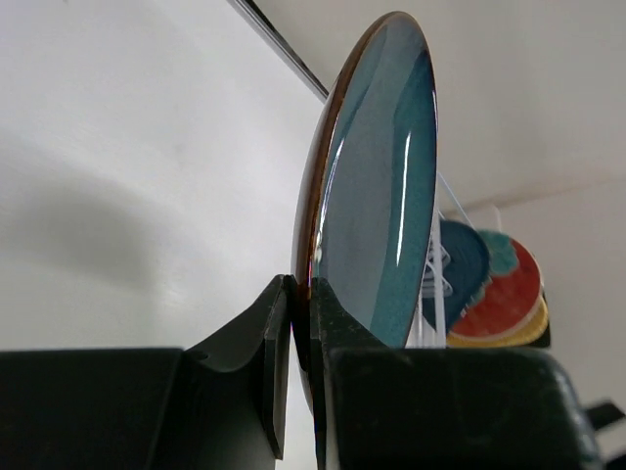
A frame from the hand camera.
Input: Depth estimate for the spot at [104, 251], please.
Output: roughly 27.2 centimetres
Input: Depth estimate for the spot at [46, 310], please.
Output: roughly 23.5 centimetres
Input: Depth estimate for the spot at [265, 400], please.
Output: roughly 6.4 centimetres
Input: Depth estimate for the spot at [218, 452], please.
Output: roughly 4.8 centimetres
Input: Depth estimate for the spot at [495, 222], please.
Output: roughly 95.1 centimetres
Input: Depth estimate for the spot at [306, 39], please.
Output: roughly 53.9 centimetres
